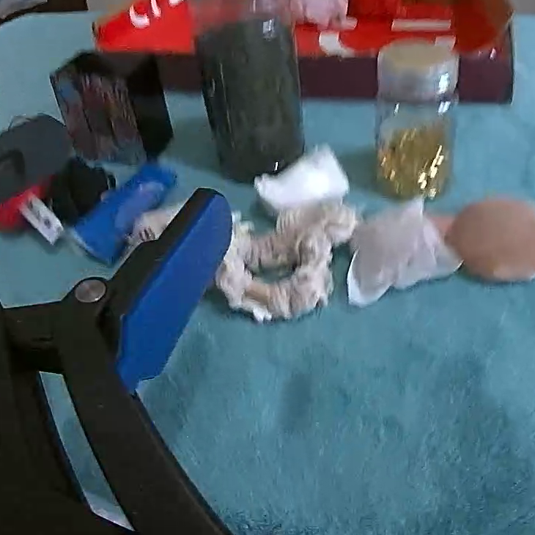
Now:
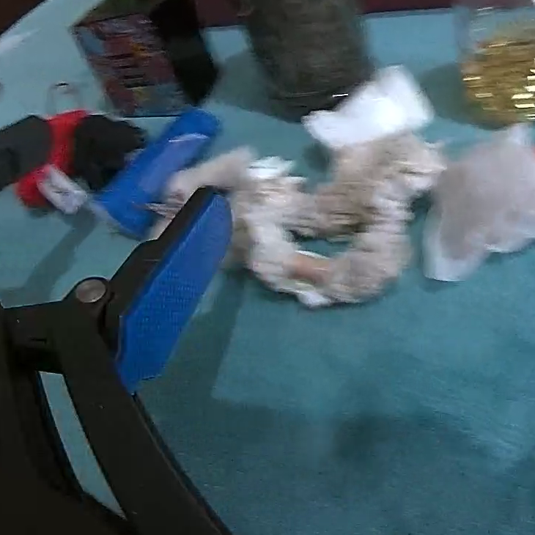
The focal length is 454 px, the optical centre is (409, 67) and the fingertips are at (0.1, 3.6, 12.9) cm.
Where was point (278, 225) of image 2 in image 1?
[237, 257]
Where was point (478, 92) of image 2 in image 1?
[387, 171]
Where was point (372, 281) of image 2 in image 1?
[306, 302]
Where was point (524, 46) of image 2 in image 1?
[425, 140]
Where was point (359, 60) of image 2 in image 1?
[298, 138]
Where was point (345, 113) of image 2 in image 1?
[285, 180]
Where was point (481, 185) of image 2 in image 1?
[387, 239]
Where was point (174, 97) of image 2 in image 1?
[136, 150]
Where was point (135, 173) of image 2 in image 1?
[107, 211]
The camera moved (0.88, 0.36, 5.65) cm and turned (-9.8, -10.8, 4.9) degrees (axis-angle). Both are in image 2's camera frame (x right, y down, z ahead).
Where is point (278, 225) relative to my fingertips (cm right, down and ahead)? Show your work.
In image 1: (237, 257)
Lens distortion: too large to triangulate
Depth ≈ 13.2 cm
Right of the camera ≈ -4.1 cm
Down from the camera ≈ 5.0 cm
From the fingertips = (right, down, depth) - fingertips = (-4.1, 5.0, 13.2) - (0.1, 3.6, 12.9) = (-4.2, 1.4, 0.3) cm
If I closed now, would that point be between the fingertips? maybe
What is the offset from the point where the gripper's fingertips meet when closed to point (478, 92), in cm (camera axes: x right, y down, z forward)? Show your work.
In image 1: (387, 171)
Lens distortion: small
Corrected for the turn = (387, 171) rotated by (9.8, 10.8, -4.9) degrees = (478, 90)
Disparity in y = 90 - 92 = -2 px, too small to triangulate
Depth ≈ 18.8 cm
Right of the camera = (x - centre x) × depth / focal length = (478 - 409) × 18.8 / 454 = 2.9 cm
Down from the camera = (y - centre y) × depth / focal length = (92 - 67) × 18.8 / 454 = 1.0 cm
From the fingertips = (right, down, depth) - fingertips = (2.9, 1.0, 18.8) - (0.1, 3.6, 12.9) = (2.8, -2.6, 5.9) cm
If I closed now, would that point be between the fingertips? no
